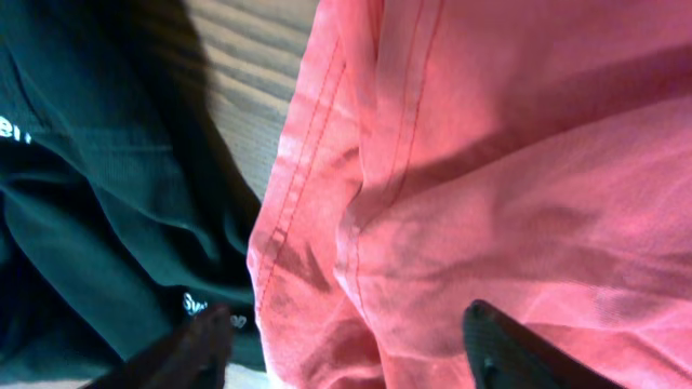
In the gripper's forward direction, the gap from the tips to the black garment at (125, 227) measures 70 mm.
With respect to the gripper tips, the lateral displacement of the black garment at (125, 227) is 105 mm left.
